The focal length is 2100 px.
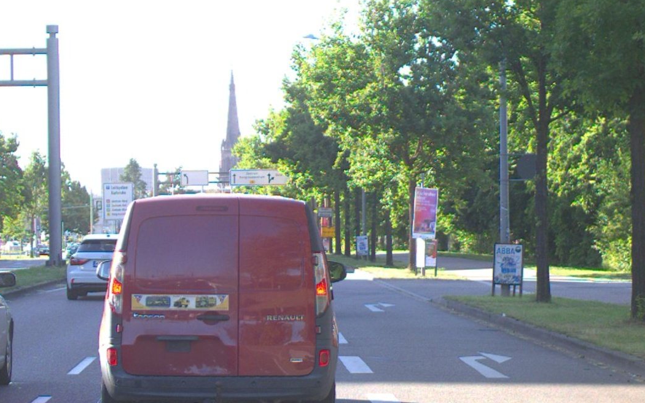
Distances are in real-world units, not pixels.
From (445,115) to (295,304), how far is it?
52.9 m

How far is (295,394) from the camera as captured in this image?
1462cm

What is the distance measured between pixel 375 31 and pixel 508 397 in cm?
5059

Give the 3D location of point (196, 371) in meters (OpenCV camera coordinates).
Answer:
(-0.88, 1.18, 14.64)

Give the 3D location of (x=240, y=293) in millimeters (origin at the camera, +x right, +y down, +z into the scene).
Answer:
(-571, 638, 14633)

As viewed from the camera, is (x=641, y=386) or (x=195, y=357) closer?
(x=195, y=357)

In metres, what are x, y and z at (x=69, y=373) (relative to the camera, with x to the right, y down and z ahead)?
(-2.61, 1.77, 21.62)

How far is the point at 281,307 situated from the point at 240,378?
57 cm

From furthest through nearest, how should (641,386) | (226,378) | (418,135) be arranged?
1. (418,135)
2. (641,386)
3. (226,378)

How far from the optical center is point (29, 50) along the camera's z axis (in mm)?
66812

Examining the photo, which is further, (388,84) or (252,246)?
(388,84)

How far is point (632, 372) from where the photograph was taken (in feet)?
73.7

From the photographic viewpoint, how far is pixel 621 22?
29302mm

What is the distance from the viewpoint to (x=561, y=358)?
25.0 m

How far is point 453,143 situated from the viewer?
221ft

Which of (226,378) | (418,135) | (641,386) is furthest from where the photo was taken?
(418,135)

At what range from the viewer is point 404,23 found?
228ft

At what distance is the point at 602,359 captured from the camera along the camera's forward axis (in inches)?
985

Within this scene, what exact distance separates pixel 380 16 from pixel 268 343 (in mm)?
55287

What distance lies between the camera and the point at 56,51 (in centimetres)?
6693

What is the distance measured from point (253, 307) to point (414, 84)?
52577 mm

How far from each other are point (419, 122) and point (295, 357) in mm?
52558
